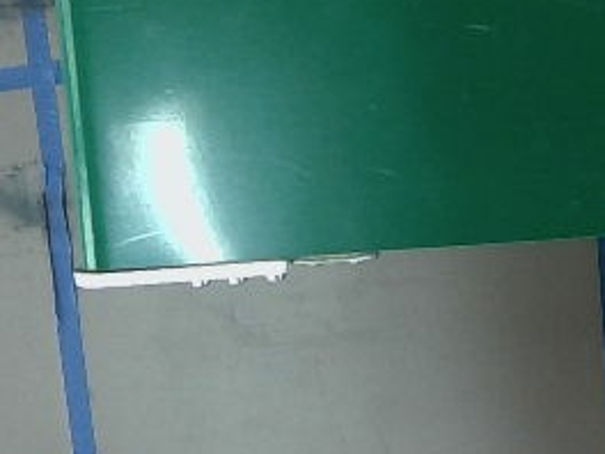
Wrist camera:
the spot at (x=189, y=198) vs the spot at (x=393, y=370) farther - the spot at (x=393, y=370)
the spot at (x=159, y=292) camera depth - 19.0in
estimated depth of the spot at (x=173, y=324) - 19.1in
